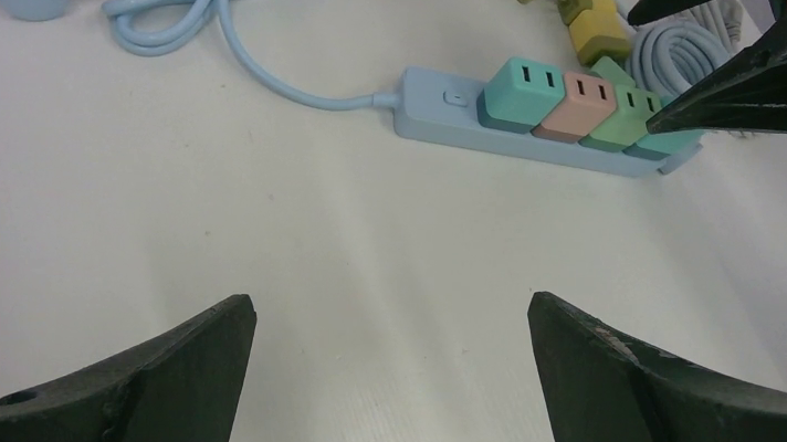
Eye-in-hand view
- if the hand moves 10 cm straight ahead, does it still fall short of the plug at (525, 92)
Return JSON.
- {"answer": true}
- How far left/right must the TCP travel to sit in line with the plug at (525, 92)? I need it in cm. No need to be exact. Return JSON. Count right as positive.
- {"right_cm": 8}
